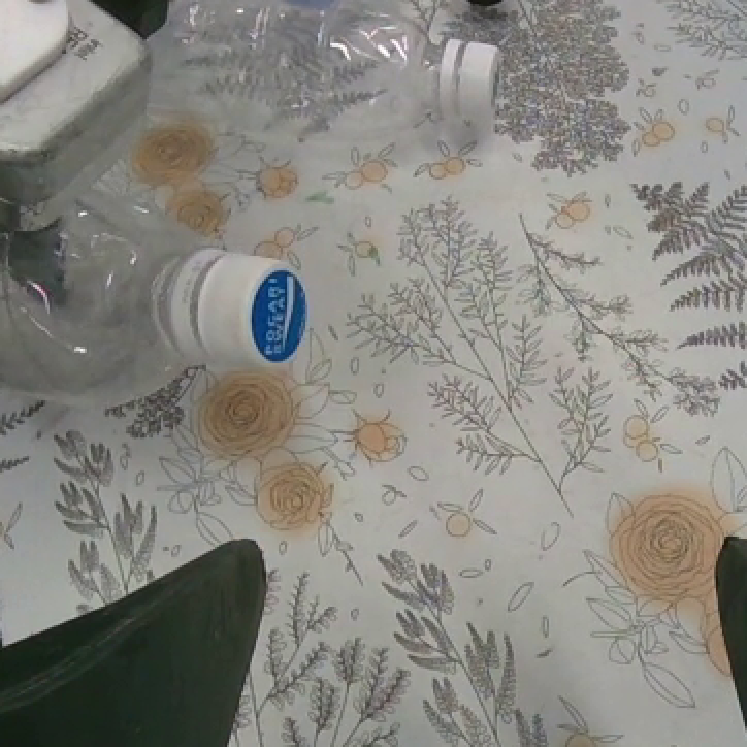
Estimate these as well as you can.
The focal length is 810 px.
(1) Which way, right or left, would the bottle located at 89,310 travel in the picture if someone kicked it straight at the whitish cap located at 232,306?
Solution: right
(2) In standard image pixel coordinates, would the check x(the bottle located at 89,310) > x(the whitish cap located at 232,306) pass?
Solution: no
